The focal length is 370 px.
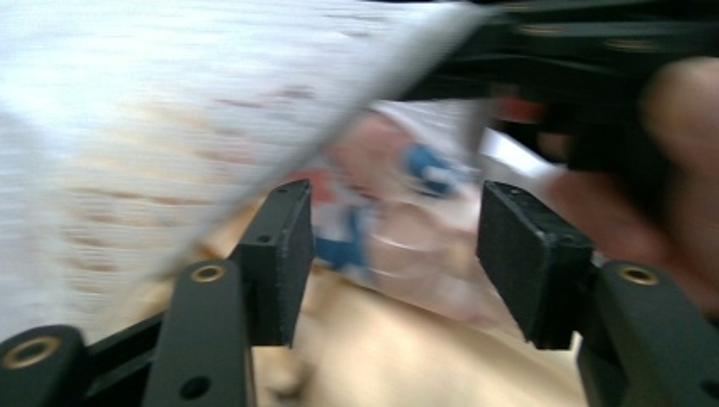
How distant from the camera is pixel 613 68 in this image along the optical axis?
0.364 ft

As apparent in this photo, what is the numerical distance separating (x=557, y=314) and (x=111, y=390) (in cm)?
8.4

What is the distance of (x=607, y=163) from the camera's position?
138 millimetres

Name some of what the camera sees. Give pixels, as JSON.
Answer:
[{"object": "printed cloth", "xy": [399, 229]}]

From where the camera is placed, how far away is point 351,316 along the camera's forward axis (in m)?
0.180

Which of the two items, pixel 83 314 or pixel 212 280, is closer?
pixel 212 280

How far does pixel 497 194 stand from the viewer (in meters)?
0.098

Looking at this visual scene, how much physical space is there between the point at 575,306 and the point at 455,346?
120 millimetres

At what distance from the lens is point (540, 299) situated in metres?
0.077

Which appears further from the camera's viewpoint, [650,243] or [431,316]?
[431,316]

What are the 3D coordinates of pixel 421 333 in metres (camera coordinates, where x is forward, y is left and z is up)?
(0.185, -0.031, -0.065)

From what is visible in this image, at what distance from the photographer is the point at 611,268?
72 millimetres

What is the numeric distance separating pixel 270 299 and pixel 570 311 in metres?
0.063

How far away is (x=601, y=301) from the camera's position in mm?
68

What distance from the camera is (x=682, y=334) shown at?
0.057 m

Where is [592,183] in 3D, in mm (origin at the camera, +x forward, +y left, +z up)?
(141, -90, 8)

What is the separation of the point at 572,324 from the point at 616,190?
8.4 cm

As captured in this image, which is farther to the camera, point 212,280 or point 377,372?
point 377,372
